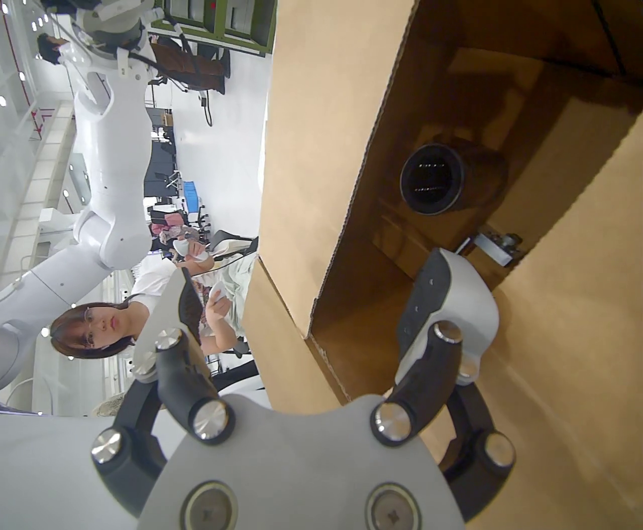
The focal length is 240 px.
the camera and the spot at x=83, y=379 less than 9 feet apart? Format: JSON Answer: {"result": false}
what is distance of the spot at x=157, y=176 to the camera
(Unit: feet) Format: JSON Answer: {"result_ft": 15.6}
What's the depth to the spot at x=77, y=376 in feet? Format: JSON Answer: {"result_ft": 11.1}
